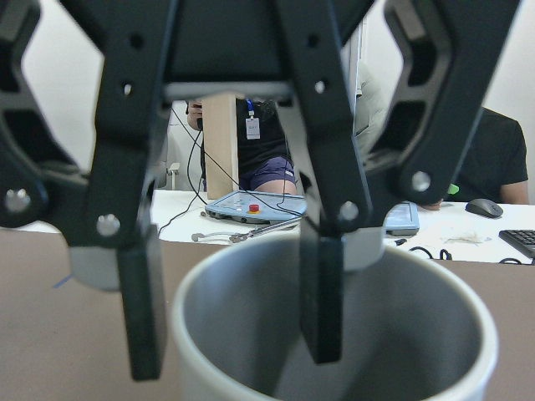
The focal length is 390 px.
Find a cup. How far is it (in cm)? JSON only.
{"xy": [420, 340], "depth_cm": 12.9}
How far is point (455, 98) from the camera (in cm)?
8.9
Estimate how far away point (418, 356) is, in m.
0.130
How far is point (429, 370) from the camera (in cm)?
12.4
